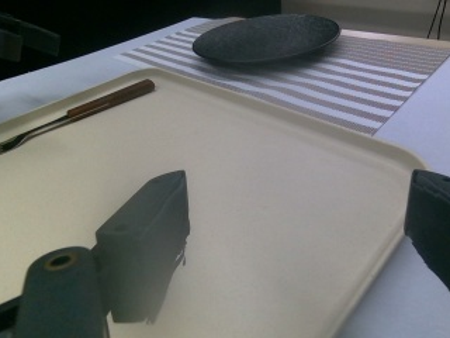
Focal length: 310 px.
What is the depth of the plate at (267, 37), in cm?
42.5
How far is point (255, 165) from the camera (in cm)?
23.5
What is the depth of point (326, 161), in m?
0.229
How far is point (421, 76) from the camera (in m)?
0.327
